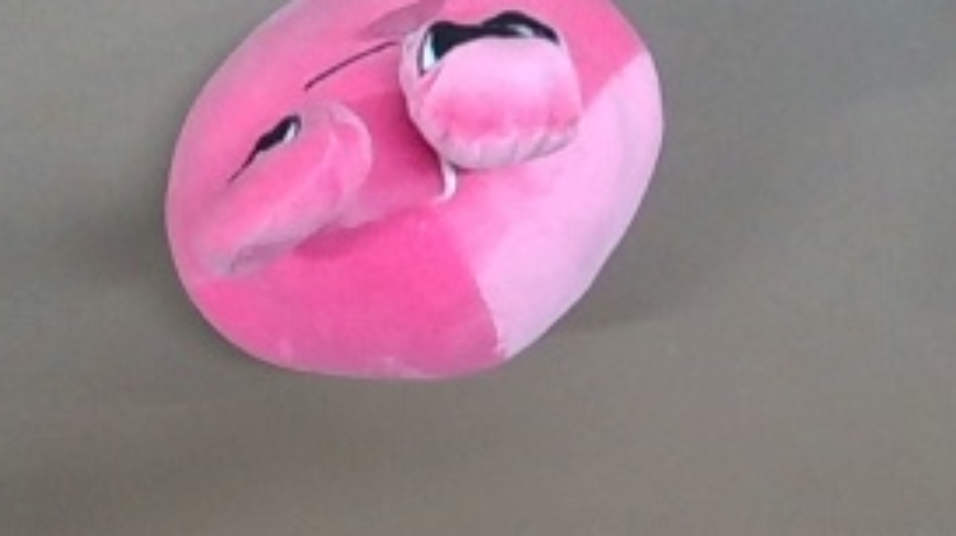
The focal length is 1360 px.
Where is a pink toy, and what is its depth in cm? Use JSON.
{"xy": [418, 155], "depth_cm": 41.5}
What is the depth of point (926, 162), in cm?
56.3
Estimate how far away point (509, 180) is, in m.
0.429
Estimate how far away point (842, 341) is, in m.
0.586
